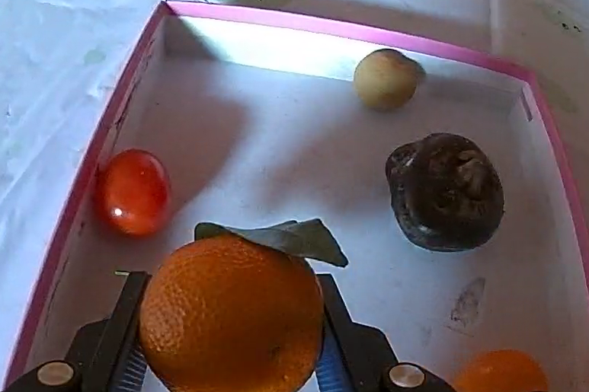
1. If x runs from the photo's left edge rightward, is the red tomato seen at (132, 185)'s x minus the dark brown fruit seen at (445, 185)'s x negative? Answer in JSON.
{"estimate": "yes"}
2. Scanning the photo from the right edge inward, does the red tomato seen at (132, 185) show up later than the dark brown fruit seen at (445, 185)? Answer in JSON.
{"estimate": "yes"}
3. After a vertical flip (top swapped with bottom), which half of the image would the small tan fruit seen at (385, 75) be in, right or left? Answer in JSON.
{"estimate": "right"}
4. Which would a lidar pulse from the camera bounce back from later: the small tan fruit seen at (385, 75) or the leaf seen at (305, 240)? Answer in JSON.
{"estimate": "the small tan fruit"}
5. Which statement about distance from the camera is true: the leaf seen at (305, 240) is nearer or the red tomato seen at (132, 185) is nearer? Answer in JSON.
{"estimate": "the leaf is nearer"}
